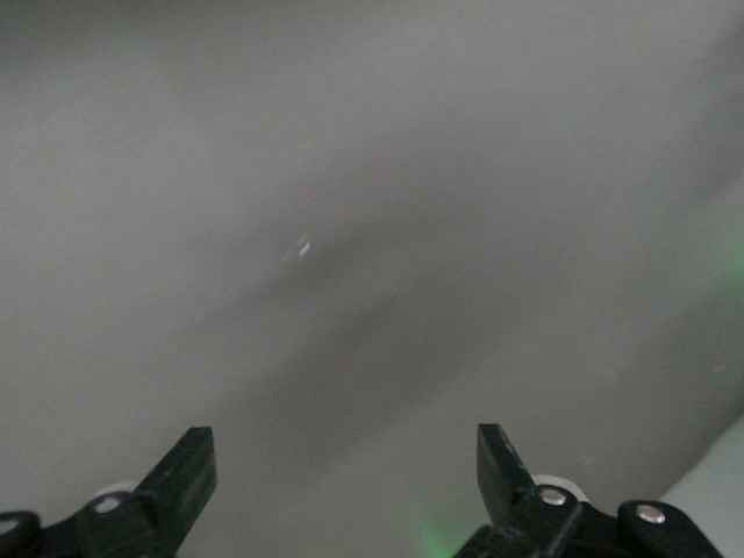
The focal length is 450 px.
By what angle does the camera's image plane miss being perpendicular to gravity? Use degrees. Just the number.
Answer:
26
